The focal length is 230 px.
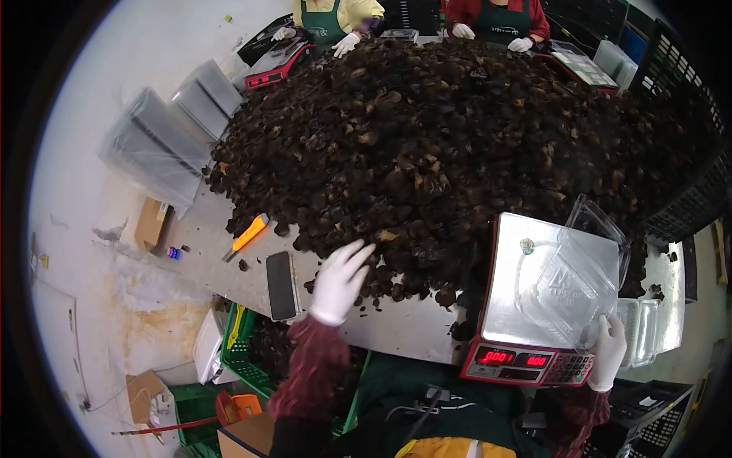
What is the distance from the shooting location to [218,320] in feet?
3.756

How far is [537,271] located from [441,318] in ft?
0.684

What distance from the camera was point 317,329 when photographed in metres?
0.329

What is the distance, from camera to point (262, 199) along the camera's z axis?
0.587 meters

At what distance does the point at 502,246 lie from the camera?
1.187 ft

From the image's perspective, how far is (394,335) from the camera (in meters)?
0.449

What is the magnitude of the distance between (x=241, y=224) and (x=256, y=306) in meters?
0.241

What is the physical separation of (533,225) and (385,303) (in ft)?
1.073

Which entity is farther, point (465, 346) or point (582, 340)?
point (465, 346)

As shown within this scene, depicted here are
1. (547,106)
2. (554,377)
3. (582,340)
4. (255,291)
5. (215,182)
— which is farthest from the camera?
(215,182)

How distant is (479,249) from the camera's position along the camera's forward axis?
43.0cm

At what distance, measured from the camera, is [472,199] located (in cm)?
47.9

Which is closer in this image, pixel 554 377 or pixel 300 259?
pixel 554 377

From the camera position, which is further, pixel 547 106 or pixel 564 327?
pixel 547 106

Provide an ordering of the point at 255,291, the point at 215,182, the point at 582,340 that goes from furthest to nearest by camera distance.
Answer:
1. the point at 215,182
2. the point at 255,291
3. the point at 582,340

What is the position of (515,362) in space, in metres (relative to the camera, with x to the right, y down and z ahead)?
(0.231, 0.217, 0.333)

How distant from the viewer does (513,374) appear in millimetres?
337

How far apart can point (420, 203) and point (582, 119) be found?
0.456 m

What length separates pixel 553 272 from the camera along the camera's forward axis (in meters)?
0.329

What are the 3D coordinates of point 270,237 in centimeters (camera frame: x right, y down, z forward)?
(-31.0, -1.0, 57.1)

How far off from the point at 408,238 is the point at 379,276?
9.5 cm

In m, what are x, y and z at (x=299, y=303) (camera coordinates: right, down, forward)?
(-0.201, 0.143, 0.498)

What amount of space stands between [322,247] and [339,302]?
19.5 centimetres
